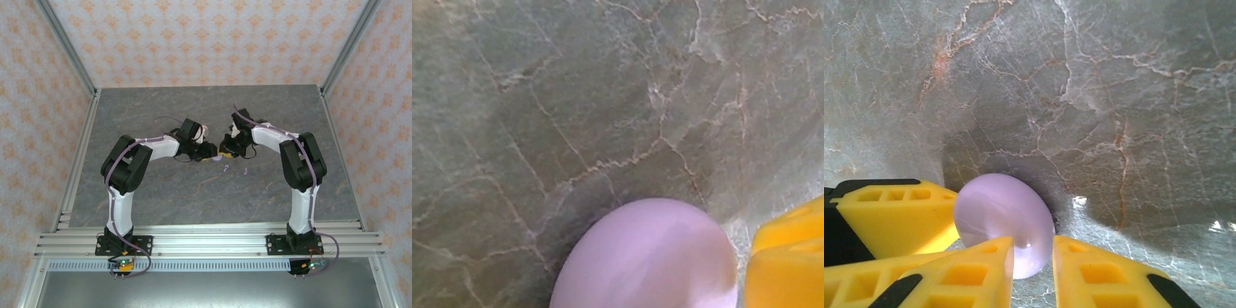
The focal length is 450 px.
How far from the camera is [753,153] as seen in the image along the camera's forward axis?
0.136m

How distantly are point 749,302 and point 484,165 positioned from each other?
2.51 inches

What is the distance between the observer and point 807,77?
0.151 meters

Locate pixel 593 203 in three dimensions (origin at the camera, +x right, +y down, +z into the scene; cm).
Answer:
(-0.5, 1.1, 9.9)

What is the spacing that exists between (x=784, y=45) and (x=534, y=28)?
0.284 feet

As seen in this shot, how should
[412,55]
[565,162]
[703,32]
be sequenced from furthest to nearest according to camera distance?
[703,32] > [565,162] > [412,55]

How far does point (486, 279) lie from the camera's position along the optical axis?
0.084 meters

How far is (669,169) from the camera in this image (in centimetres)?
11.3

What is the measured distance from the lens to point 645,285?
0.283 feet

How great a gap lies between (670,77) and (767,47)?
4.2 centimetres

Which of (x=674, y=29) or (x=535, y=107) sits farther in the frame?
(x=674, y=29)

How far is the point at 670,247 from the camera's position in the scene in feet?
0.298

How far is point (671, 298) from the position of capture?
0.089 m

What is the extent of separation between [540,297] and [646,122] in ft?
0.150

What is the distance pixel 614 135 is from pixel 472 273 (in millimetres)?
41

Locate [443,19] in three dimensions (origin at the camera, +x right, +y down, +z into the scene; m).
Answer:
(-0.028, -0.022, 0.074)

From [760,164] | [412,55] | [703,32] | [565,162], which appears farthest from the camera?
[760,164]

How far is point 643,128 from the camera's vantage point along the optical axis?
0.106 m

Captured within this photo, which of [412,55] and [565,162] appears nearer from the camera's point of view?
[412,55]

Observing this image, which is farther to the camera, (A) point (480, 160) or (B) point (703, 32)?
(B) point (703, 32)

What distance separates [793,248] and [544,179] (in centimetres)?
5.3

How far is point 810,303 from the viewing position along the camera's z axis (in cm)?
8.2

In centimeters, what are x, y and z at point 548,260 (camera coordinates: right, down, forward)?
(-1.4, 2.2, 9.3)
